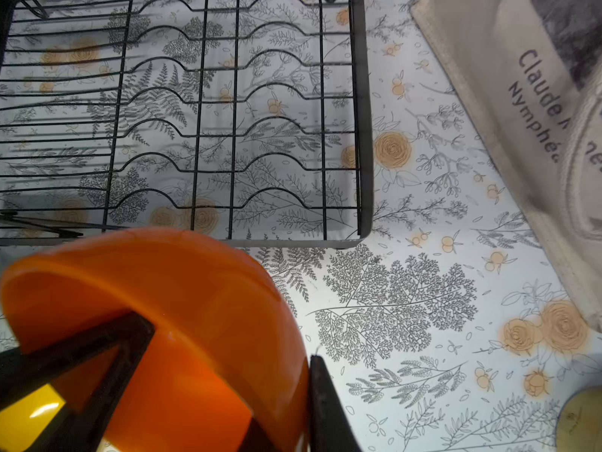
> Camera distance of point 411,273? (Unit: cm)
approximately 25.3 cm
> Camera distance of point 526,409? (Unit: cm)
approximately 23.0 cm
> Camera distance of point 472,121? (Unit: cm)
approximately 27.7 cm
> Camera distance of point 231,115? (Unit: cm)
approximately 28.4 cm
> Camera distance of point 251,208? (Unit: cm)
approximately 26.8 cm
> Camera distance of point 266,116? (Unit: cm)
approximately 28.2 cm
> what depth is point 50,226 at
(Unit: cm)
approximately 27.2 cm
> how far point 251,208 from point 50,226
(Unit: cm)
approximately 22.7 cm
